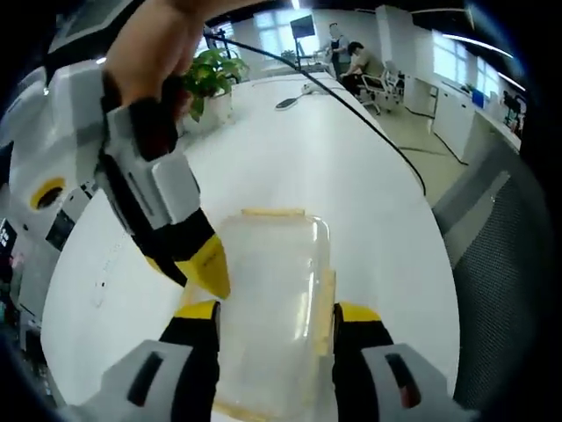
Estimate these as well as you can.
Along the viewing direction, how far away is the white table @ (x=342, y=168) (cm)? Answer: Roughly 30.9cm.
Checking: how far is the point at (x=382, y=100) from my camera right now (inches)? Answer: Roughly 92.7in.
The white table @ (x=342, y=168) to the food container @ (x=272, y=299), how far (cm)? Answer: Roughly 24.6cm.
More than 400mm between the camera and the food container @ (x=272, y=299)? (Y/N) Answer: N.
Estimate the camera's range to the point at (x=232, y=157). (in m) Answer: Roughly 0.400m.
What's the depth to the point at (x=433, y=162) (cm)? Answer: Roughly 155.8cm.
